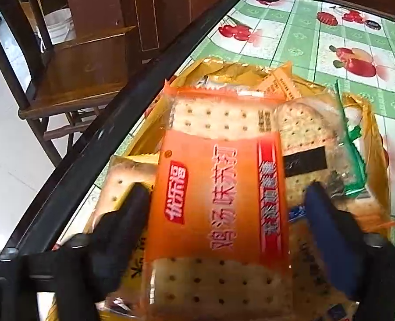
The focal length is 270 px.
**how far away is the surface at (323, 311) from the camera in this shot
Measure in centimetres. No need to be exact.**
It's roughly 11 centimetres from the lens.

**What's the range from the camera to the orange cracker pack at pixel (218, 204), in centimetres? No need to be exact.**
11 centimetres, roughly.

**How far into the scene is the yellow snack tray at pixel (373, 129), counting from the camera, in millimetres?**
The camera is 204 millimetres from the yellow snack tray at pixel (373, 129).

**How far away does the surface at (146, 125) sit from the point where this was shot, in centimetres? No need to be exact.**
I'd say 21 centimetres.

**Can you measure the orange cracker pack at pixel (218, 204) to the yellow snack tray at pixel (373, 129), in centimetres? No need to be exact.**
About 18 centimetres.

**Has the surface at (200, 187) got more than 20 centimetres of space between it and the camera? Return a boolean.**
false

